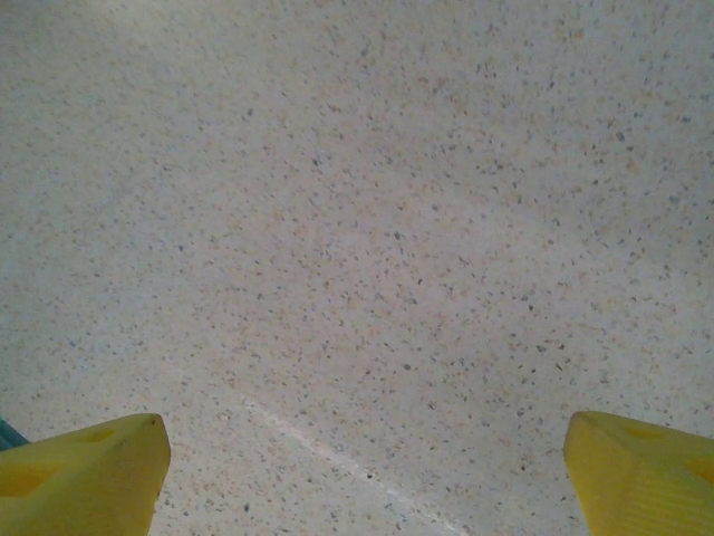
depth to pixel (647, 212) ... 21.0 centimetres
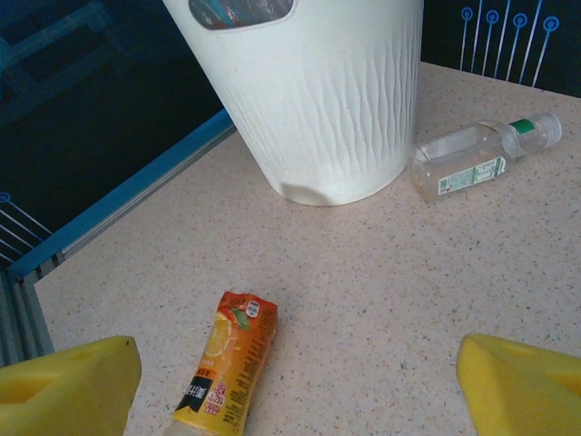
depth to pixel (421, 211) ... 41.8 centimetres
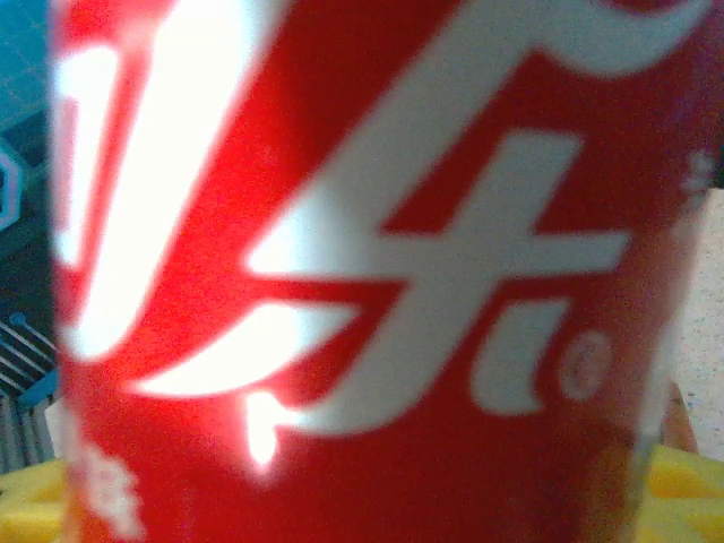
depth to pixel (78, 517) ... 5.7 centimetres
